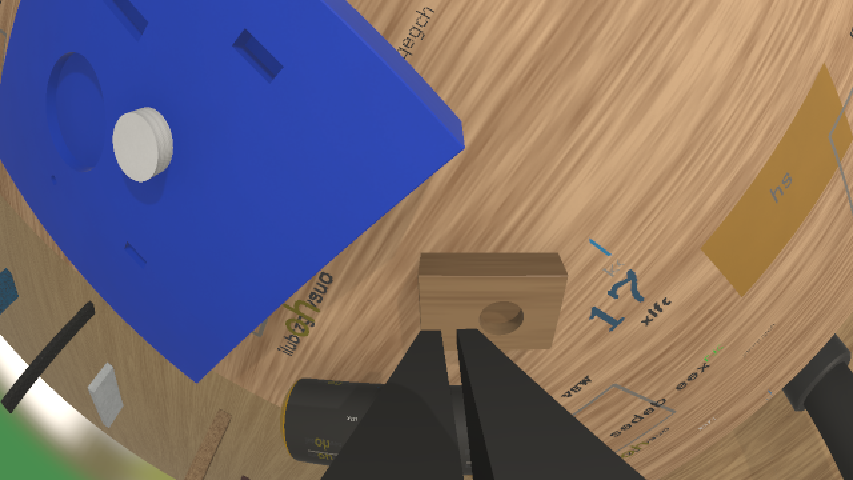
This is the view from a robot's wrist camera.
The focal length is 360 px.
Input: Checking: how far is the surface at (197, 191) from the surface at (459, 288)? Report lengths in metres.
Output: 0.105
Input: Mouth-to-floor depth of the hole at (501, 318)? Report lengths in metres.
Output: 0.008
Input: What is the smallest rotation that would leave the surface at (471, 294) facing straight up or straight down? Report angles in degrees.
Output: 0
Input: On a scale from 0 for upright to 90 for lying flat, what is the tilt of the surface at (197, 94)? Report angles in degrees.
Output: 90
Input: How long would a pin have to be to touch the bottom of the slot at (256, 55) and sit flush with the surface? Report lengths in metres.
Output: 0.007
